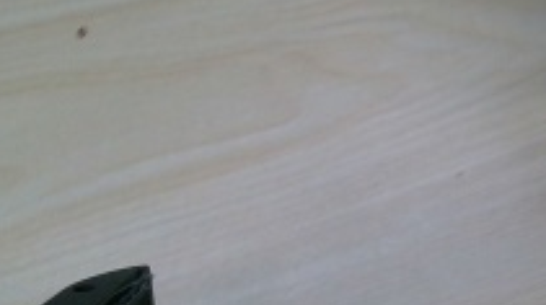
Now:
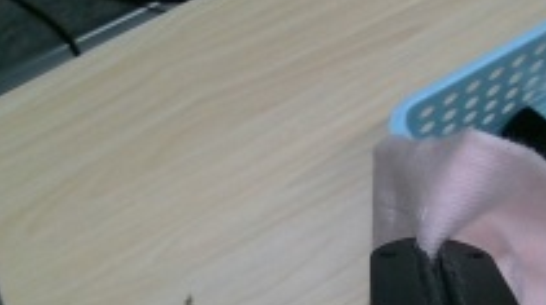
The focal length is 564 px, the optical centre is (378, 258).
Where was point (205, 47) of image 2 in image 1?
out of view
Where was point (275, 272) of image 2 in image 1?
out of view
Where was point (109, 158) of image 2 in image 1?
out of view
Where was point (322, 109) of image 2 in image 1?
out of view
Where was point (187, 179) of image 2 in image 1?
out of view
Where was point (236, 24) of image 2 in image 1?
out of view
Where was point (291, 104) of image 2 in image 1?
out of view
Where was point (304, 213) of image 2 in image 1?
out of view
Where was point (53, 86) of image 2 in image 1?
out of view
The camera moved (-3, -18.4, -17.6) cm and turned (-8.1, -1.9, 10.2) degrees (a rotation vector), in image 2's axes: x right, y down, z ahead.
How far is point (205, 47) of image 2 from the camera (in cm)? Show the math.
In image 1: out of view, so can't triangulate
Depth ≈ 41.4 cm
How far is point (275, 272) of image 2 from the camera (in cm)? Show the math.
In image 1: out of view, so can't triangulate
Depth ≈ 36.4 cm
